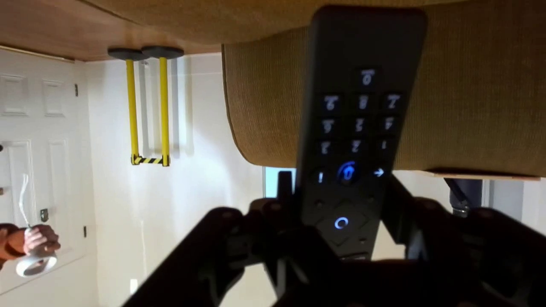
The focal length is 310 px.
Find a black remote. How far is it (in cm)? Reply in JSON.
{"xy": [367, 39], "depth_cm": 11.6}
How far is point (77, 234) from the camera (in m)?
3.13
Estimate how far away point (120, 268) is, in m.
3.17
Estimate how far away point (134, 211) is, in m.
3.04
